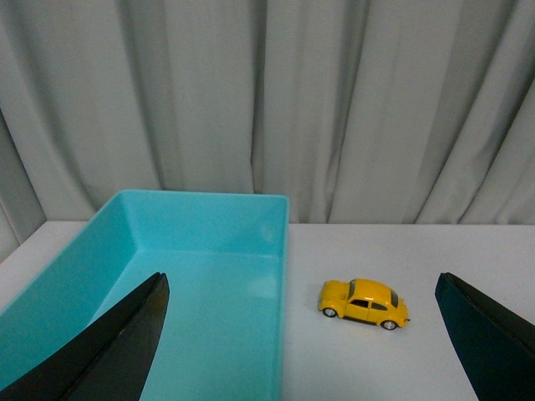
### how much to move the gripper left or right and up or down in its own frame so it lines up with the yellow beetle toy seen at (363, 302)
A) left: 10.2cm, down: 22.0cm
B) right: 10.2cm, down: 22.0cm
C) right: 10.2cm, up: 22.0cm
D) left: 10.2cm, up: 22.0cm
B

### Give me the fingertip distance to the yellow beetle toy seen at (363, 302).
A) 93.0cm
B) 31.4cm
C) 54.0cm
B

